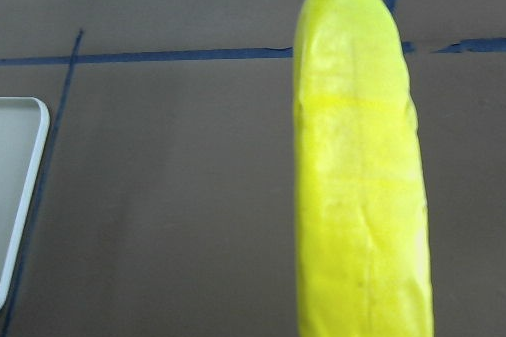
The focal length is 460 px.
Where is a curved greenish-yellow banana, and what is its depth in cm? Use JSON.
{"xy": [364, 291], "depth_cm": 12.5}
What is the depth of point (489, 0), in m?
0.327
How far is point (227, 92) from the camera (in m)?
0.430
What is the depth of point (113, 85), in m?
0.514
